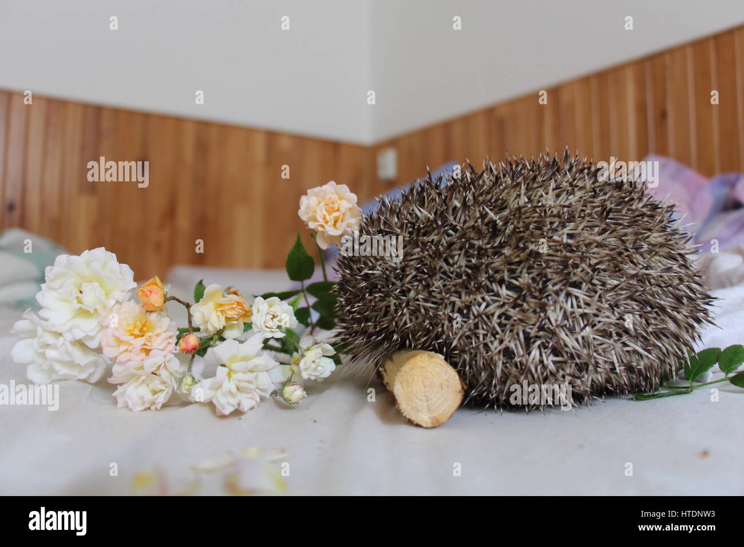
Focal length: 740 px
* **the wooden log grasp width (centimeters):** 4
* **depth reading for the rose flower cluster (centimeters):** 41
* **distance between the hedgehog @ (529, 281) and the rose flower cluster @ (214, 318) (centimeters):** 17
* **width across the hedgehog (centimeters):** 13
